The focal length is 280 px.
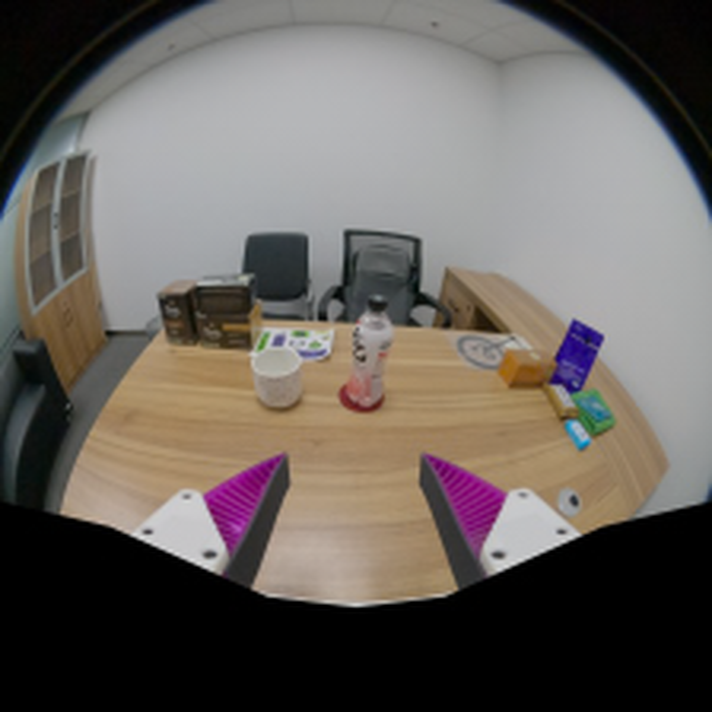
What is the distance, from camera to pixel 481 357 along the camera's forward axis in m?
0.716

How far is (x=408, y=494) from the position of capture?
37.8cm

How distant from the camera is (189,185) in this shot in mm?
1325

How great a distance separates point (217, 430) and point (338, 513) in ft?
0.831

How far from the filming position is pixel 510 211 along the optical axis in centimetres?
143.0

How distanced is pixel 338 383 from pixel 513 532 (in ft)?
1.707

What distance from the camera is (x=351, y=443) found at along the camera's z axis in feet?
1.484

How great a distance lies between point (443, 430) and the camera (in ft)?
1.615

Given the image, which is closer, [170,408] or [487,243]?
[170,408]

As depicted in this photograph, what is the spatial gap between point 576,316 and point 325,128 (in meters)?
1.734

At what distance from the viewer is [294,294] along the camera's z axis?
5.013 feet

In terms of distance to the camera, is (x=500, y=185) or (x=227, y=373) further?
(x=500, y=185)

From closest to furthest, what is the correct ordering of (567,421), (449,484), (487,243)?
(449,484) < (567,421) < (487,243)

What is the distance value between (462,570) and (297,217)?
1829 mm

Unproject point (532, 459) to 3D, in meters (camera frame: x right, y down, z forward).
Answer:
(0.342, 0.203, 0.432)

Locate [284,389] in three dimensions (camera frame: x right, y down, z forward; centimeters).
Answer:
(-12.3, 5.9, 46.3)

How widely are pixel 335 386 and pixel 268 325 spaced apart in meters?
0.306

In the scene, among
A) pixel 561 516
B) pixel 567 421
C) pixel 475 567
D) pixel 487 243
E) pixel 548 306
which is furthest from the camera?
pixel 487 243

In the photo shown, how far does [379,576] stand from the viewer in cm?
26.5

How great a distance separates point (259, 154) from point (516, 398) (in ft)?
5.964

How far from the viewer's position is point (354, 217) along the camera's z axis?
1.618 metres

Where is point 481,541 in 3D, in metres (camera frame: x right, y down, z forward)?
(0.043, 0.065, 0.072)

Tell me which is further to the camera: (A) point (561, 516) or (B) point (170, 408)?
(B) point (170, 408)
